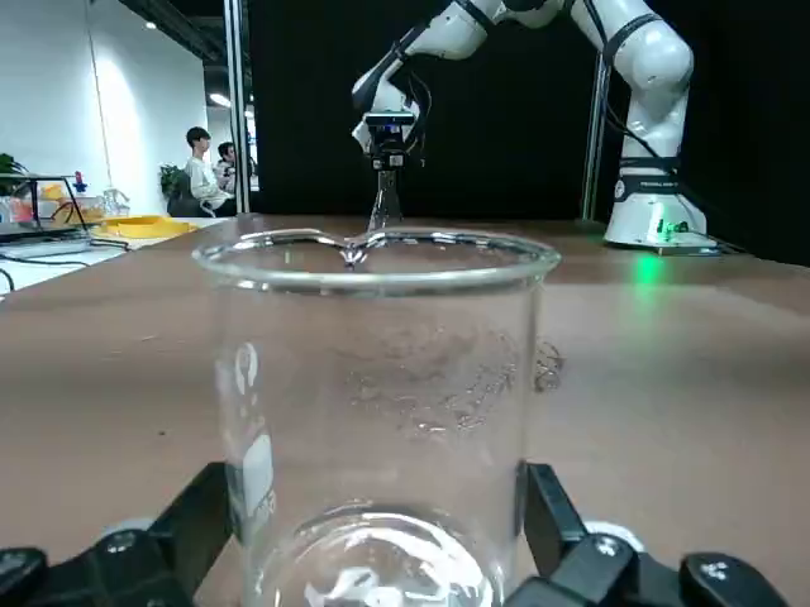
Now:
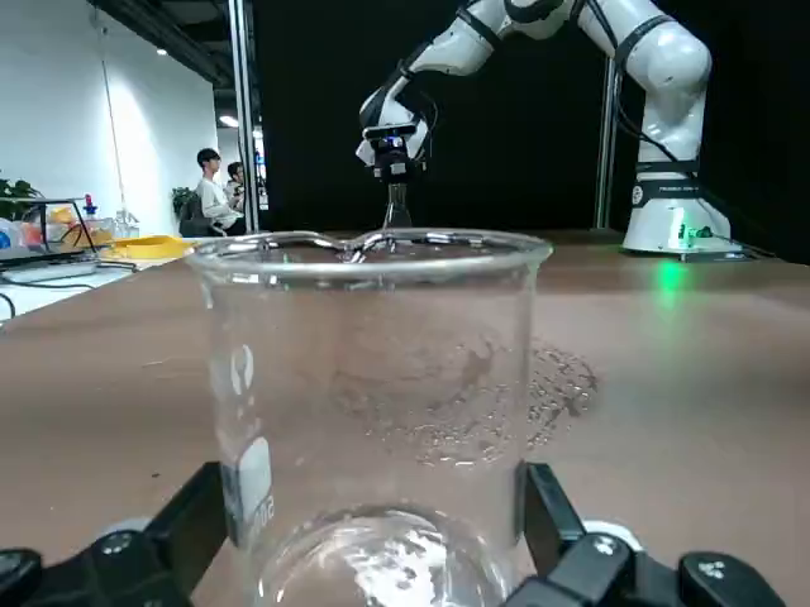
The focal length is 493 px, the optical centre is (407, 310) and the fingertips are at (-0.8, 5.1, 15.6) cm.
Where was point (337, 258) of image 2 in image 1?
[340, 256]
